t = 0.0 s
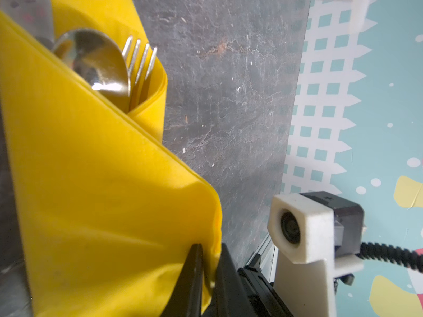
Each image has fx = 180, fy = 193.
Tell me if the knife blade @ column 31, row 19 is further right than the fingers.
Nope.
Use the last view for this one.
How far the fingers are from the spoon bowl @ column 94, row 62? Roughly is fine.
10 centimeters.
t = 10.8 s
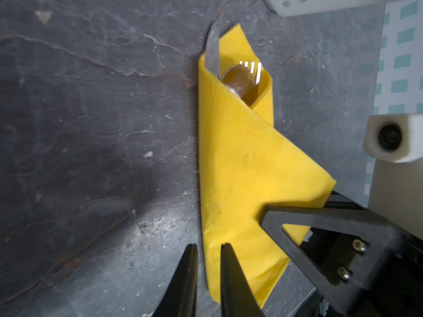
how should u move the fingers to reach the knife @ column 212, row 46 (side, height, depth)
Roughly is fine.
1 centimeter right, then 9 centimeters up, then 9 centimeters forward.
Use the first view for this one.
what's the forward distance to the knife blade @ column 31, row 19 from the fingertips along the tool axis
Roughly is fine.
2 centimeters.
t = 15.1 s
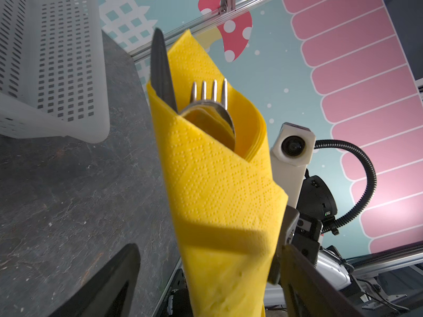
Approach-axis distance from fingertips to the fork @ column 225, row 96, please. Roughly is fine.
4 centimeters.
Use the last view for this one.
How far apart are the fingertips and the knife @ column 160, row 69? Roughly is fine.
9 centimeters.
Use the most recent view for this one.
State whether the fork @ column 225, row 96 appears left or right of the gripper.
Right.
